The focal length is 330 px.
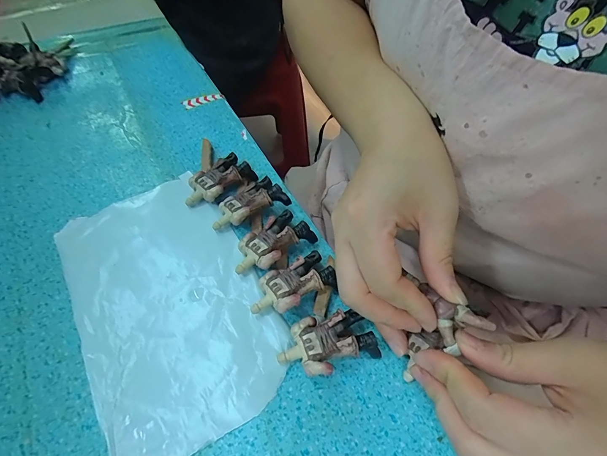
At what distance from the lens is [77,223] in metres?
0.261

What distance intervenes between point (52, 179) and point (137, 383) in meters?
0.200

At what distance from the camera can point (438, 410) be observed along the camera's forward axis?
0.568 feet

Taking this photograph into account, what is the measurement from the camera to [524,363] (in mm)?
166

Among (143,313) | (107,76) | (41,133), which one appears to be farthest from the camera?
(107,76)

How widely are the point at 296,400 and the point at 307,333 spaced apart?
3.8 centimetres

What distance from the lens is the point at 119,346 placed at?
0.685 ft

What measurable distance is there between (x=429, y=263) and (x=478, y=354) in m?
0.053

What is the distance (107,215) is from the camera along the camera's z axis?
266 mm

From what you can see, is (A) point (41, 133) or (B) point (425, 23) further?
(A) point (41, 133)

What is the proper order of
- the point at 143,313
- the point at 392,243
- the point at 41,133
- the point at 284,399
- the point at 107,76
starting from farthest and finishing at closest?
the point at 107,76
the point at 41,133
the point at 143,313
the point at 284,399
the point at 392,243

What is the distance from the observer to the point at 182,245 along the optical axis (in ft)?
0.829

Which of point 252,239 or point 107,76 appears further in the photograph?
point 107,76

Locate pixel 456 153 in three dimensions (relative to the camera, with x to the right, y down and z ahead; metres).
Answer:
(0.091, -0.044, 0.194)

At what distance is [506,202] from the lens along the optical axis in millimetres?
184

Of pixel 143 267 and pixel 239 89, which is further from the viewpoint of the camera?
pixel 239 89

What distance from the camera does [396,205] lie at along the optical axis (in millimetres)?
172

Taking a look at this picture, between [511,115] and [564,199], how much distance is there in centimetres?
5.0

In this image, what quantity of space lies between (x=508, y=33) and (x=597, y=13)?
3.5 cm

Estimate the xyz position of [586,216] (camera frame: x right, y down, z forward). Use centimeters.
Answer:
(14.1, -0.6, 16.3)

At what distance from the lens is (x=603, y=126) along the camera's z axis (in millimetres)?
148

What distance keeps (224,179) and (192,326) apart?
0.119 metres

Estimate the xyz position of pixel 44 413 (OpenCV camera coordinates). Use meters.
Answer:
(-0.148, 0.106, 0.187)
